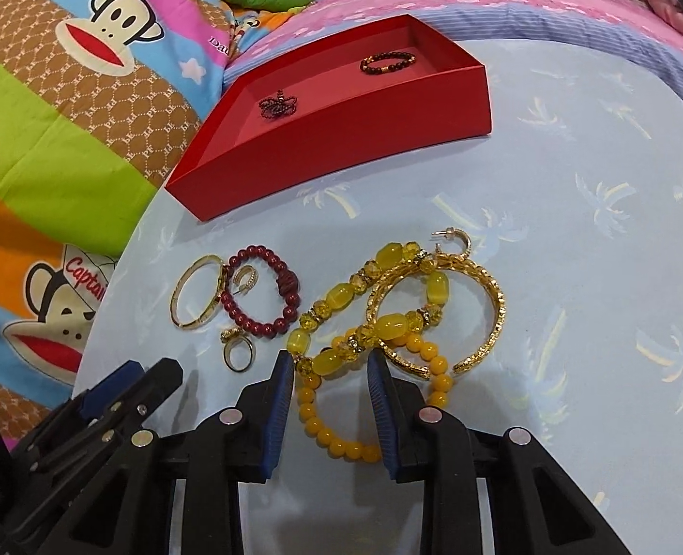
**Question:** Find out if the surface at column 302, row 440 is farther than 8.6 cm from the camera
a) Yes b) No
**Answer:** a)

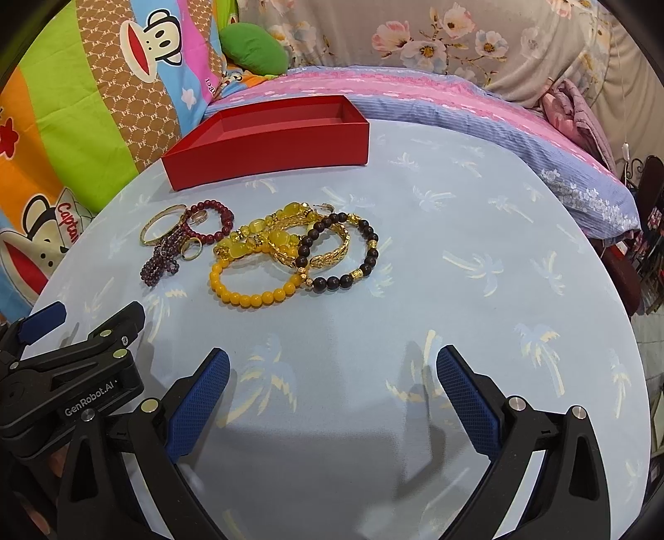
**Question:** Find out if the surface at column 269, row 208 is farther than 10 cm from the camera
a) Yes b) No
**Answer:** a)

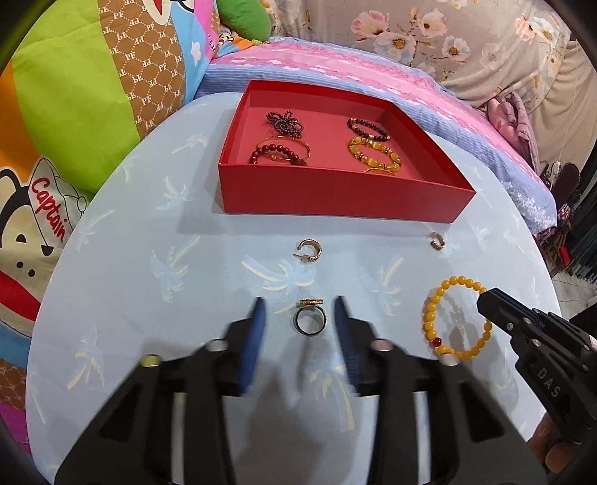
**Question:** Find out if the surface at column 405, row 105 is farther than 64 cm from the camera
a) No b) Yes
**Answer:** a)

